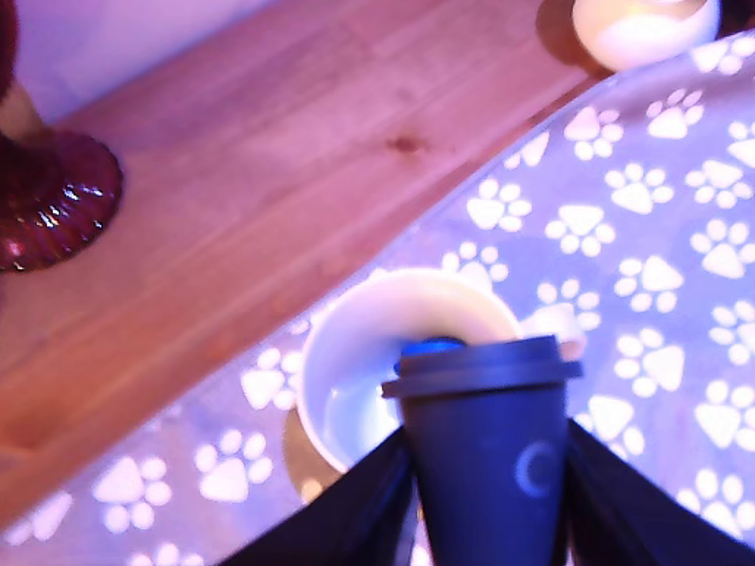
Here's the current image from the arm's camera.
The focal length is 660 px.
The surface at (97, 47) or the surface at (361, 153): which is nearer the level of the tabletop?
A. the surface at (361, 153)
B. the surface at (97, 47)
A.
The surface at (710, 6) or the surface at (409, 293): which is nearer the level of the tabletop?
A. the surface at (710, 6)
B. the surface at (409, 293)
A.
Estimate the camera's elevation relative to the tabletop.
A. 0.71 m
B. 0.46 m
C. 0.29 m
C.
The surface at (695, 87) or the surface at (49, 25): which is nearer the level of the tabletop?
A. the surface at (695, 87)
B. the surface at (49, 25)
A.
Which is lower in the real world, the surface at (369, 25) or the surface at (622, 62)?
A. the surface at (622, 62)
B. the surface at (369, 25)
B.
